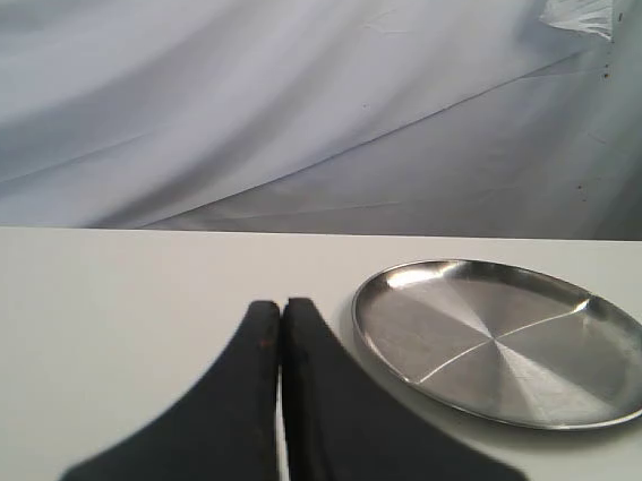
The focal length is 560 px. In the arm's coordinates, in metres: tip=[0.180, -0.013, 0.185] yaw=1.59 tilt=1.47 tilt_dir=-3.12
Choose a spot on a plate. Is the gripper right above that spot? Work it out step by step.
Plate: pixel (501, 341)
Going straight down, the gripper lands: below the picture
Offset right in the picture: about 0.191 m
Offset up in the picture: about 0.279 m
Picture right, in the arm's axes = (cos(yaw), sin(yaw)) = (cos(1.59), sin(1.59)) = (-0.019, 1.000)
Picture up, in the arm's axes = (-sin(yaw), cos(yaw)) = (-1.000, -0.019)
Move = offset right * picture right + offset up * picture up = 0.191 * (-0.019, 1.000) + 0.279 * (-1.000, -0.019) = (-0.283, 0.186) m
Goal = tip + move = (0.180, -0.013) + (-0.283, 0.186) = (-0.103, 0.173) m
Length of the move = sqrt((-0.283)^2 + 0.186^2) = 0.339 m
Lined up (within 0.02 m)? 0.339 >= 0.02, so no
